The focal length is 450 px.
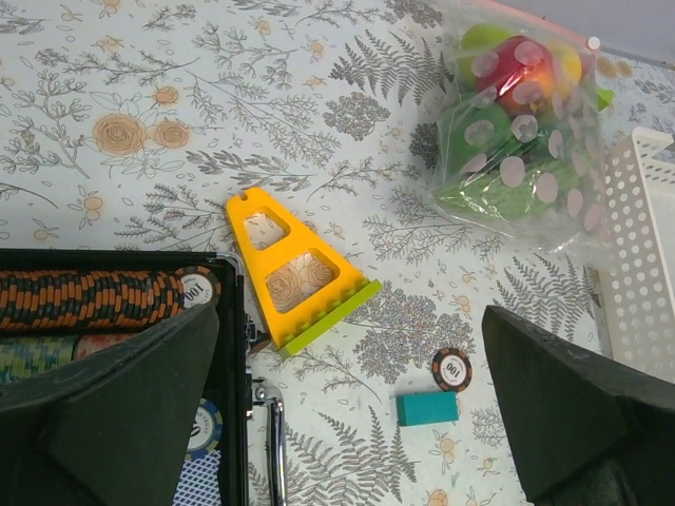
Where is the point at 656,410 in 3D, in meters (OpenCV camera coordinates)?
(0.046, 0.023, 0.063)

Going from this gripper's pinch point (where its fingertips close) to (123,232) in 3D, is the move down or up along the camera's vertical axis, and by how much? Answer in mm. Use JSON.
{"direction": "up", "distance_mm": 36}

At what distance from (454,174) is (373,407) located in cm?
21.0

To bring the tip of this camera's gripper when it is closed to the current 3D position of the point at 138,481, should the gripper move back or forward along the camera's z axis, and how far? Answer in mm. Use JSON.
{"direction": "back", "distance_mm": 52}

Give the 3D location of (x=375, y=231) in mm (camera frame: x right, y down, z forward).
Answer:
(37, -20, 430)

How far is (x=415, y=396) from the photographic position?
1.235 feet

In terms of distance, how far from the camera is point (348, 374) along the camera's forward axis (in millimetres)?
377

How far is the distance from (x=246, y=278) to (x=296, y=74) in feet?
0.727

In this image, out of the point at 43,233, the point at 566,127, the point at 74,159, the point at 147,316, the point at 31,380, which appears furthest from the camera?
the point at 566,127

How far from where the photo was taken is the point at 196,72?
42.6cm

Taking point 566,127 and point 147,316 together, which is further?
point 566,127

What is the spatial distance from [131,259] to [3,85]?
0.627 ft

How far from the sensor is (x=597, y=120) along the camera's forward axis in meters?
0.484

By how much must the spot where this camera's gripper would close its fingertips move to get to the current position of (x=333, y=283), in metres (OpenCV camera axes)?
(-0.006, 0.005, 0.234)

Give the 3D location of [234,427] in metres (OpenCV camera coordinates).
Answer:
(-0.069, 0.118, 0.306)

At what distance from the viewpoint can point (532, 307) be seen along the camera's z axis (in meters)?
0.457

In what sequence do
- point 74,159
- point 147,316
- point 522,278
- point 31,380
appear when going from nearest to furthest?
point 31,380
point 147,316
point 74,159
point 522,278

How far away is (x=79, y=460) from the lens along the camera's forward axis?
3.00 inches

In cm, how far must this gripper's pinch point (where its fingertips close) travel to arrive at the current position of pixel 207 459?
20.9

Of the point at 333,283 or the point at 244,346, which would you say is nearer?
the point at 244,346

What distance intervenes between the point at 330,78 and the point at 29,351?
0.358m

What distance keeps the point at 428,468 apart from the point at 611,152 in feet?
1.298

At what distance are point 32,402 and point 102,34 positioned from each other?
43.7cm

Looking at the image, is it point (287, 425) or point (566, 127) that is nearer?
point (287, 425)

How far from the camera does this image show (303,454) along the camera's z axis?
13.61 inches

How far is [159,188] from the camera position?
38.0 cm

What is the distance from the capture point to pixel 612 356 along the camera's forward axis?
1.539 feet
